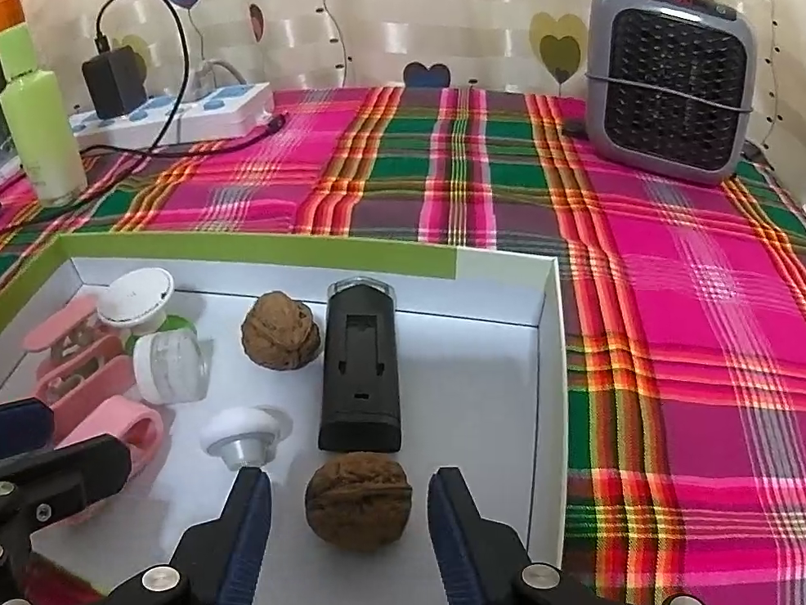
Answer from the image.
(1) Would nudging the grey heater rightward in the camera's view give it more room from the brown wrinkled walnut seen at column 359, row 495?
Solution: Yes
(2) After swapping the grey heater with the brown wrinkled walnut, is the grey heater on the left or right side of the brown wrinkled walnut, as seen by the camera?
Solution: Left
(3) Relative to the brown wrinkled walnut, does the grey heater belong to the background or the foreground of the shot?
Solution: The background
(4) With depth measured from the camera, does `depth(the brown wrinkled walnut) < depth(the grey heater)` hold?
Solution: Yes
